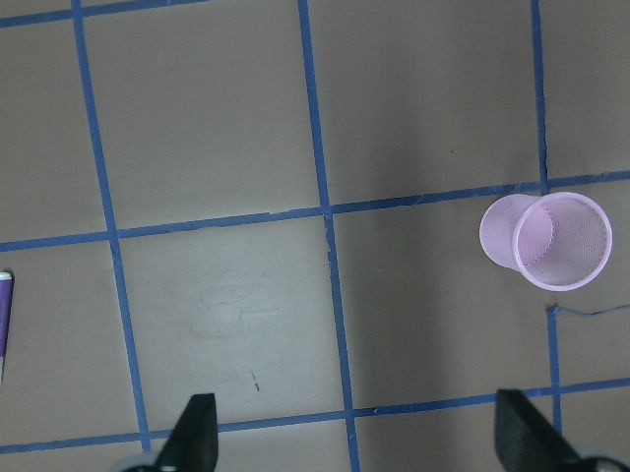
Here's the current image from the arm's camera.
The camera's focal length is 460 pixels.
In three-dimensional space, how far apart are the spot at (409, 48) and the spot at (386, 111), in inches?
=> 2.8 in
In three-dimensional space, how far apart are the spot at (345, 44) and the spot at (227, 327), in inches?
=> 13.3 in
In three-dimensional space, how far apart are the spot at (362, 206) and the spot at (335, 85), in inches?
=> 5.3 in
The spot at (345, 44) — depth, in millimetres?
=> 488 mm
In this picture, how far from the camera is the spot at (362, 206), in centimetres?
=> 50.7 cm
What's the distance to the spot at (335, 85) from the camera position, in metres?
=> 0.493 m
